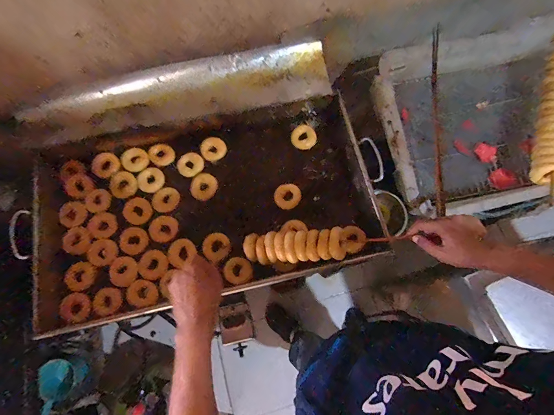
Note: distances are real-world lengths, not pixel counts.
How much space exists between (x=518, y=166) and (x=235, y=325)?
928 mm

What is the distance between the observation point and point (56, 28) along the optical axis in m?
0.62

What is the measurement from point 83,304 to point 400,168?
90.5 centimetres

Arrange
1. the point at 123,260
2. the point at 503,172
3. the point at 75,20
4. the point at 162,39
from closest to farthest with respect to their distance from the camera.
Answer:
the point at 75,20
the point at 162,39
the point at 123,260
the point at 503,172

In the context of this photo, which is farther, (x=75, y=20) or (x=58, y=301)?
(x=58, y=301)

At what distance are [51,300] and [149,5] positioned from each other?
721 mm

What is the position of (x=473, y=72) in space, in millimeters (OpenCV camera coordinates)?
(601, -413, 901)

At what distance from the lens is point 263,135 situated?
2.928 ft

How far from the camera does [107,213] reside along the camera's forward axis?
31.88 inches

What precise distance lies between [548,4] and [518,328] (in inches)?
36.61

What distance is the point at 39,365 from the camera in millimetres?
1124

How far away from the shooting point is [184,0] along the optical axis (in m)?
0.62

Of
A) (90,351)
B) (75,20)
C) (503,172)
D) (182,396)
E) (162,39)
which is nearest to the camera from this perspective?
(182,396)

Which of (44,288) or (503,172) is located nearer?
(44,288)

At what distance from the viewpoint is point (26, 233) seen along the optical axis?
0.73 metres

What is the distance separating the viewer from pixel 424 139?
90.9 cm

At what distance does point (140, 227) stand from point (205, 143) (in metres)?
0.30

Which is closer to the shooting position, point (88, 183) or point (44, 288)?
point (44, 288)

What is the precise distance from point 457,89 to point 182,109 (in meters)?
0.87

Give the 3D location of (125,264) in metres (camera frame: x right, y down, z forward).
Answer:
(-0.394, 0.149, 0.766)

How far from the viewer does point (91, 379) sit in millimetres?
1249

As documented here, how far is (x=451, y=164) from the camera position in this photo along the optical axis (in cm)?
90.6

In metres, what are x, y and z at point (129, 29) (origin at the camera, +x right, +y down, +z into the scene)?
(-0.329, -0.397, 0.656)
